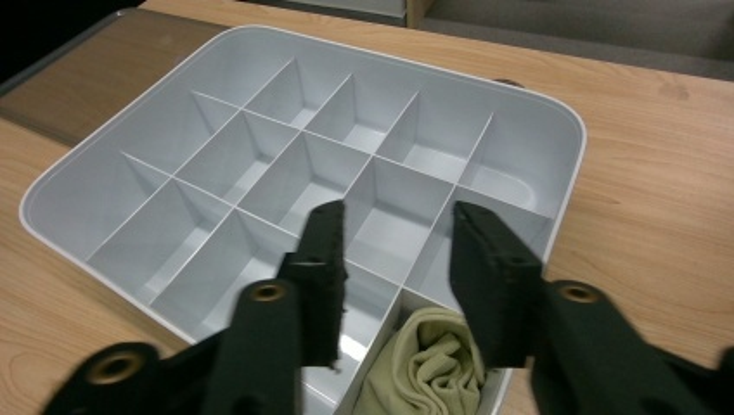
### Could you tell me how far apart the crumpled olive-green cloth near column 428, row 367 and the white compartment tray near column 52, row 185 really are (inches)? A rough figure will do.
roughly 10 in

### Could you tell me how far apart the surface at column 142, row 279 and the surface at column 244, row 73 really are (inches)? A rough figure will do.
roughly 8 in

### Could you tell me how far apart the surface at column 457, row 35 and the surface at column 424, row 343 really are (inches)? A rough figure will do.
roughly 58 in

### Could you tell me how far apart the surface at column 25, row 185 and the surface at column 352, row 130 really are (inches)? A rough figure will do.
roughly 13 in

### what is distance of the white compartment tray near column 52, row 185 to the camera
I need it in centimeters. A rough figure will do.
roughly 25 cm

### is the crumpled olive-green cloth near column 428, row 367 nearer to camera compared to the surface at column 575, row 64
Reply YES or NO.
YES

